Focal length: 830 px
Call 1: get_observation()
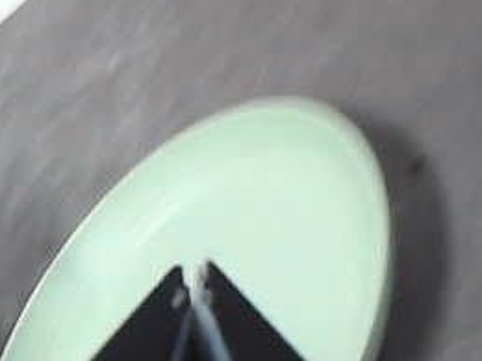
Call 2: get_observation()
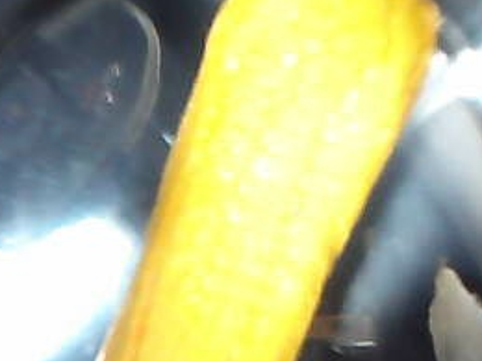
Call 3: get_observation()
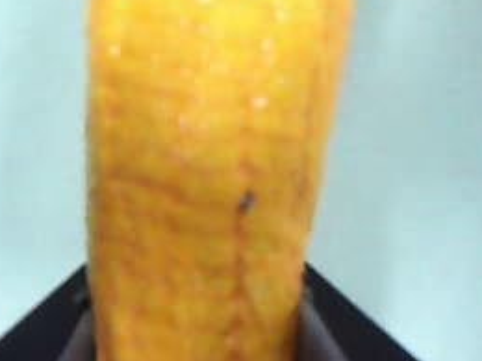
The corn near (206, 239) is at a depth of 10 cm.
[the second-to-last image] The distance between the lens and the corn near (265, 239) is 13 cm.
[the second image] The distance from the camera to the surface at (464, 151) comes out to 19 cm.
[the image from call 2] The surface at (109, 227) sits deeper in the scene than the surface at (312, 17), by 6 cm.
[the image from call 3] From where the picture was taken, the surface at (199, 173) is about 10 cm away.
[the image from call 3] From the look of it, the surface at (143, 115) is 10 cm from the camera.
